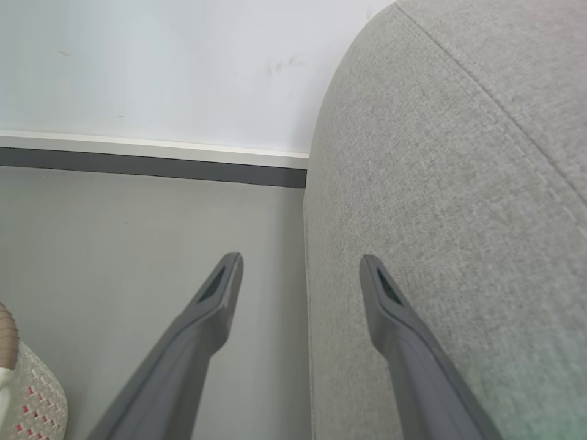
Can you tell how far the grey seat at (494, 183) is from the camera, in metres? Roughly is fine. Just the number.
0.09
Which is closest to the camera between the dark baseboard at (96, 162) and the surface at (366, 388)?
surface at (366, 388)
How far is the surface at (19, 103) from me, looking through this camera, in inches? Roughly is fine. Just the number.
18
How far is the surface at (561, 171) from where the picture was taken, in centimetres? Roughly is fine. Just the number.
8
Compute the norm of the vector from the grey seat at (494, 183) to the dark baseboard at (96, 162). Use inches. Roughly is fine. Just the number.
23
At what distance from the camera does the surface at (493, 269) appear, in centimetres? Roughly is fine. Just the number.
8
